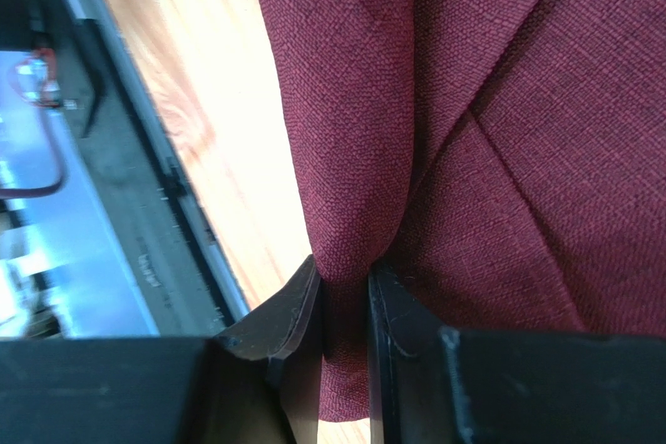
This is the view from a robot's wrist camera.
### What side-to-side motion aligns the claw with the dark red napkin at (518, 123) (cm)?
Right: 4.6 cm

